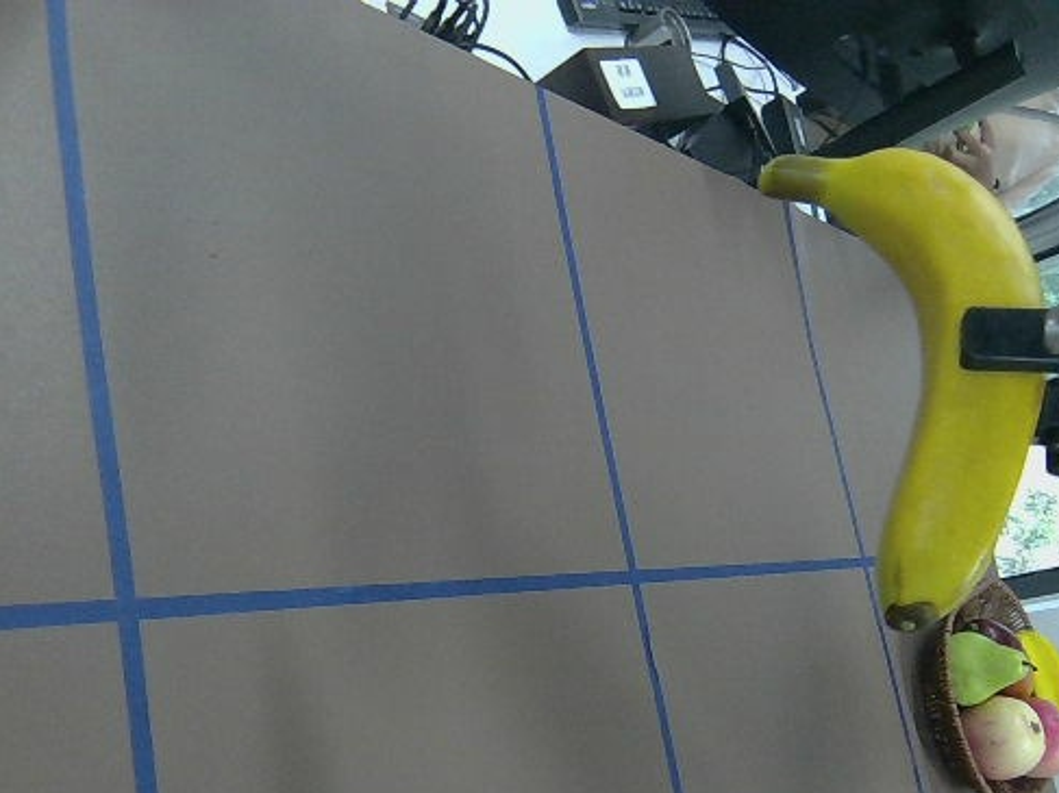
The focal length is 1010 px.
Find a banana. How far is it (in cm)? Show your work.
Location: (938, 227)
Edge pixels: (875, 152), (993, 554)
Apparent span = √((993 − 875)² + (554 − 152)²) = 419 px
Actual span ≈ 17.2 cm
Distance from the camera = focal length × actual span ÷ apparent span = 1010 × 17.2 ÷ 419 = 41.5 cm
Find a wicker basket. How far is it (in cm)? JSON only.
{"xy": [992, 602], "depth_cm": 114.2}
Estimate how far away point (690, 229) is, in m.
0.929
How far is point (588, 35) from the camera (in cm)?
109.7
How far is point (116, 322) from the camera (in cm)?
48.3
